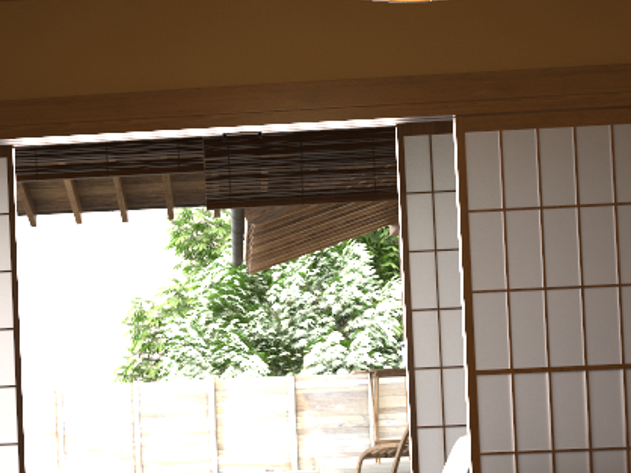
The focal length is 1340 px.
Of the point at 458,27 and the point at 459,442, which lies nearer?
the point at 458,27

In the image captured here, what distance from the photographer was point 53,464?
1239cm

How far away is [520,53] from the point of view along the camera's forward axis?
16.7 ft

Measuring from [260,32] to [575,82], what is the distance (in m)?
1.15

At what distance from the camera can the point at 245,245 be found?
10813mm

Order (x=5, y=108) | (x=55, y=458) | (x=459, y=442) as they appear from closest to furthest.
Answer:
(x=5, y=108) < (x=459, y=442) < (x=55, y=458)

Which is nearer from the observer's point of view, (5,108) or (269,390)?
(5,108)

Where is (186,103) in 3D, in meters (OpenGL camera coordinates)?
(-0.48, 0.49, -4.98)

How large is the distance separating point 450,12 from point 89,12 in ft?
4.33

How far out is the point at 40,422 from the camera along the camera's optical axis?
1243 centimetres

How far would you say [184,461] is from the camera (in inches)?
490

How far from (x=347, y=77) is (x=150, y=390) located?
7929 millimetres

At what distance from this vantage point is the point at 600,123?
201 inches

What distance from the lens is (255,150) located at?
22.2 feet

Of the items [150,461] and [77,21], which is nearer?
[77,21]

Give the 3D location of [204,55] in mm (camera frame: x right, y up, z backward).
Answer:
(-414, 663, -5030)

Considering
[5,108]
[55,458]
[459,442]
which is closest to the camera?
[5,108]

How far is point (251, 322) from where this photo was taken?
17.1 m

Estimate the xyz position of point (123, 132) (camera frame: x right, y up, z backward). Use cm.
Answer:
(-71, 38, -497)

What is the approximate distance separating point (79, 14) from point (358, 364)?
11957 mm

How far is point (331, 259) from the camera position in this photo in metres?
18.0

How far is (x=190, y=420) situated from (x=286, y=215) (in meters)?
4.18

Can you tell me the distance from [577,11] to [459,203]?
81 centimetres
